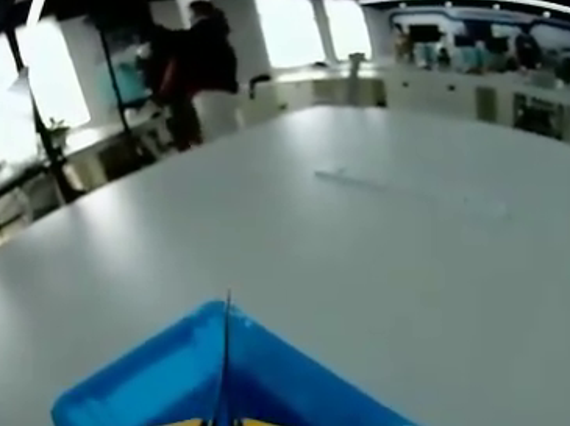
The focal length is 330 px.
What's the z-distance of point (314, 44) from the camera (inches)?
197.2 inches.
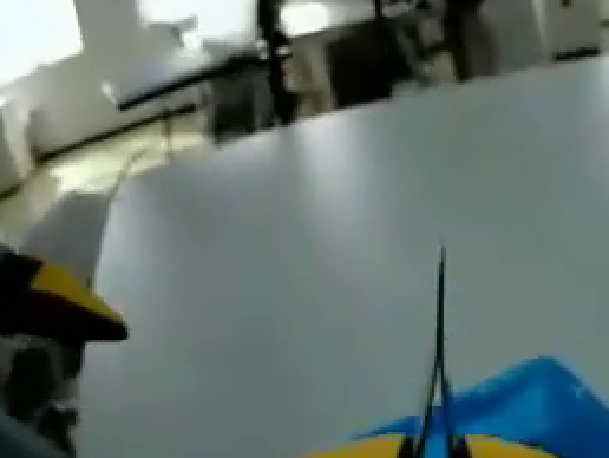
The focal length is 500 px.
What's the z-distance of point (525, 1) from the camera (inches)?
76.6 inches.
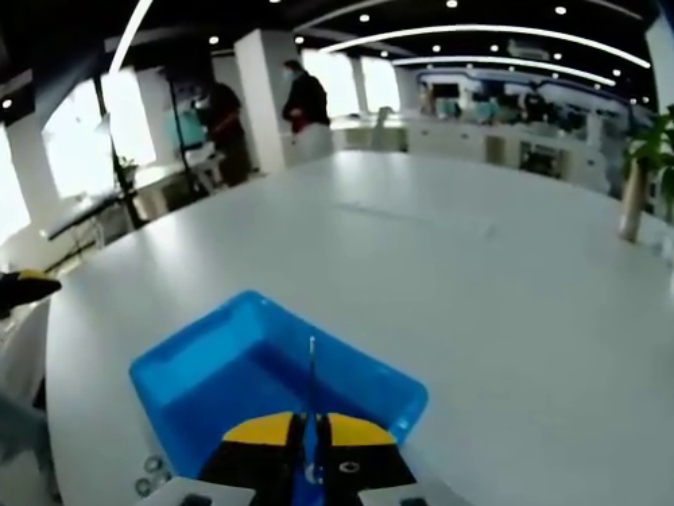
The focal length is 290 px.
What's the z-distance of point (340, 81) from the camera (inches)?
186.1 inches.
